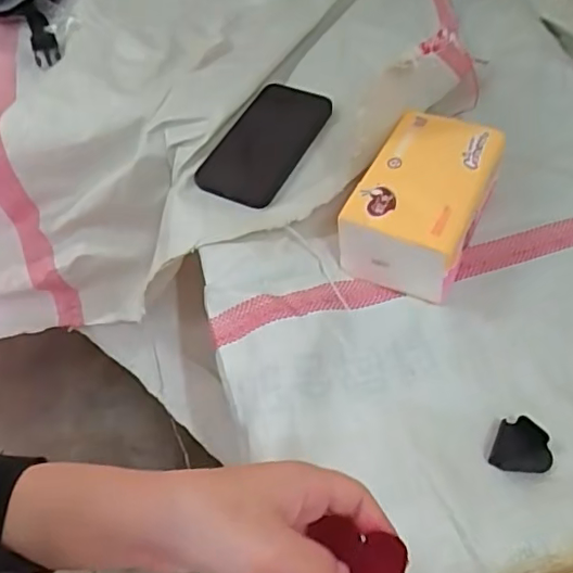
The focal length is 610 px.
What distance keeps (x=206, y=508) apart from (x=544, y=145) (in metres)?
0.498

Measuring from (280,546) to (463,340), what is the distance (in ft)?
0.844

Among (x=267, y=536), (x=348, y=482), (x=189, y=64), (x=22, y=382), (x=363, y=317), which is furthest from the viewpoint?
(x=22, y=382)

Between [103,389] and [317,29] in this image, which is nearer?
[317,29]

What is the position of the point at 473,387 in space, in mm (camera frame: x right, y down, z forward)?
(135, 73, 443)

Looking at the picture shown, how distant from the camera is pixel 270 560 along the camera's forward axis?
0.853 ft

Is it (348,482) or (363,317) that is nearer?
(348,482)

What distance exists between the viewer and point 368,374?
0.466 metres

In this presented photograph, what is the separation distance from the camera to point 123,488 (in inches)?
10.73

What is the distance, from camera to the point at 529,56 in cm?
64.3

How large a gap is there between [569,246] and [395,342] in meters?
0.181

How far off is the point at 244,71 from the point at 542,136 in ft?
1.035

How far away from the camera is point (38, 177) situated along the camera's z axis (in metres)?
0.681

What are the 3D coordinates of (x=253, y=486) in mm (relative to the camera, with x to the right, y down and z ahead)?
(-15, 90, 276)

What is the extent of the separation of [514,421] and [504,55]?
1.439 ft

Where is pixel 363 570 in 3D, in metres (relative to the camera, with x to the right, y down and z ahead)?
(0.036, 0.134, 0.289)

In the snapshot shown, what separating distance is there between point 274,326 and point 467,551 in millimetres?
205

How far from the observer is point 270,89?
666mm

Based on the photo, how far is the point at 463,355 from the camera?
0.462 metres

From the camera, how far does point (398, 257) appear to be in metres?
0.473

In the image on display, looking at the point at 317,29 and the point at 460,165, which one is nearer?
the point at 460,165

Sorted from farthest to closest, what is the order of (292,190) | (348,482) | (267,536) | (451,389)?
(292,190), (451,389), (348,482), (267,536)

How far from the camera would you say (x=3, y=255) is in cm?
70.9
